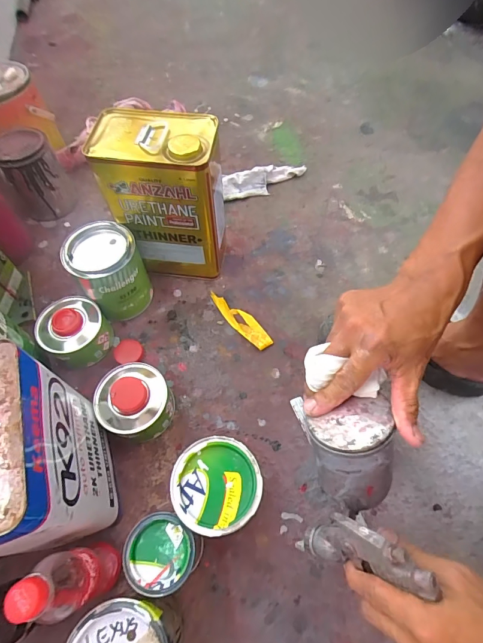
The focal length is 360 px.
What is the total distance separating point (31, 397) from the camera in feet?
1.117

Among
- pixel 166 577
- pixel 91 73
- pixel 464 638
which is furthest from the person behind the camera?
pixel 91 73

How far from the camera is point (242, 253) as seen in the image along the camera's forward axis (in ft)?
2.337

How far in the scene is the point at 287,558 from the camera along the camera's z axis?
18.34 inches

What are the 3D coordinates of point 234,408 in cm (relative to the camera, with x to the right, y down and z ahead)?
(-1.2, 13.5, 56.2)

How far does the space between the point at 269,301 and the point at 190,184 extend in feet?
0.828

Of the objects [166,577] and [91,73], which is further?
[91,73]

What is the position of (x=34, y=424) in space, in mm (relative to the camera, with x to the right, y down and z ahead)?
(-188, 94, 328)

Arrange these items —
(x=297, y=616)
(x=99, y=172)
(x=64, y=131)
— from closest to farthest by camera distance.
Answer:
1. (x=297, y=616)
2. (x=99, y=172)
3. (x=64, y=131)

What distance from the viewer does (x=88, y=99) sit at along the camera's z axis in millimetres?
1030

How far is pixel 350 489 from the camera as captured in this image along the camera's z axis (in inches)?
13.24

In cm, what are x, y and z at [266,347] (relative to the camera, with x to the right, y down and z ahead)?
(4.1, 4.3, 59.9)

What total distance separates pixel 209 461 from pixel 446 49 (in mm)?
1289

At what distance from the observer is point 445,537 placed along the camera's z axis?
47.4cm

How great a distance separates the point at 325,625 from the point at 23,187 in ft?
2.846

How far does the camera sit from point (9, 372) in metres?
0.330

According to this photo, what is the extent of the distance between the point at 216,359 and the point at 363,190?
0.496 metres

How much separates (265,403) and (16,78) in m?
0.847

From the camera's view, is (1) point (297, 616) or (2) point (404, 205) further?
(2) point (404, 205)

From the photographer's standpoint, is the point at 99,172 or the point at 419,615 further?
the point at 99,172

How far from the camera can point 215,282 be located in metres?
0.680

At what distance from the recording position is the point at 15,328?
544mm

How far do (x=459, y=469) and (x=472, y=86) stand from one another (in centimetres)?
100.8
